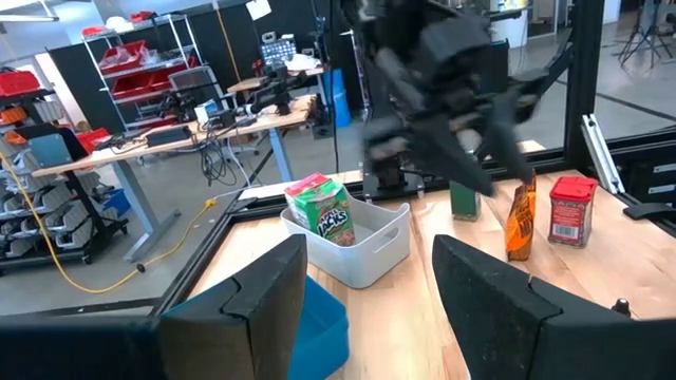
Q: Point [107, 139] is how far from the camera? No need to be exact.
A: 232 centimeters
Q: How far is point [33, 34] located from point [107, 139]? No need to be exact.
A: 337 centimeters
Q: Point [628, 103] and point [143, 246]: which is further from the camera?
A: point [628, 103]
